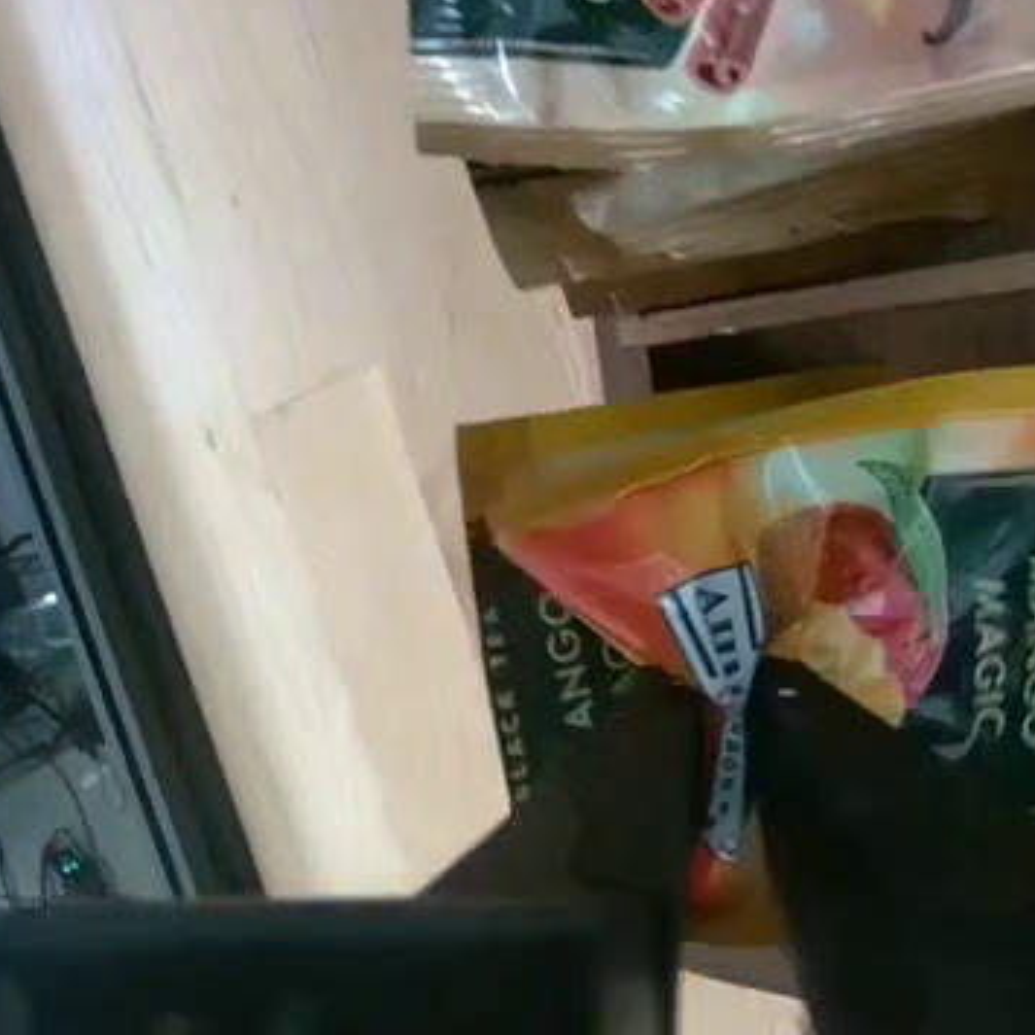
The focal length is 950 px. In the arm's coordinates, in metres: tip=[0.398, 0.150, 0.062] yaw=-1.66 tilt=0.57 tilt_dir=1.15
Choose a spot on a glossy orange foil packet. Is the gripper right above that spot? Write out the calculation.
Glossy orange foil packet: at (852, 642)
Where the gripper would land: (880, 570)
Offset right in the picture ≈ 0.016 m, ignoring height (the point only appears left of the landing spot because of the viewpoint)
Offset up in the picture ≈ 0.007 m, ignoring height (the point only appears below the landing spot because of the viewpoint)
Picture right, in the arm's axes = (cos(yaw), sin(yaw)) = (cos(-1.66), sin(-1.66)) = (-0.089, -0.996)
Picture up, in the arm's axes = (-sin(yaw), cos(yaw)) = (0.996, -0.089)
Move = offset right × picture right + offset up × picture up = 0.016 × (-0.089, -0.996) + 0.007 × (0.996, -0.089) = (0.006, -0.017) m
Goal = tip + move = (0.398, 0.150) + (0.006, -0.017) = (0.404, 0.133) m
Length of the move = √(0.006² + (-0.017)²) = 0.018 m
Lined up (within 0.02 m)? 0.018 < 0.02, so yes
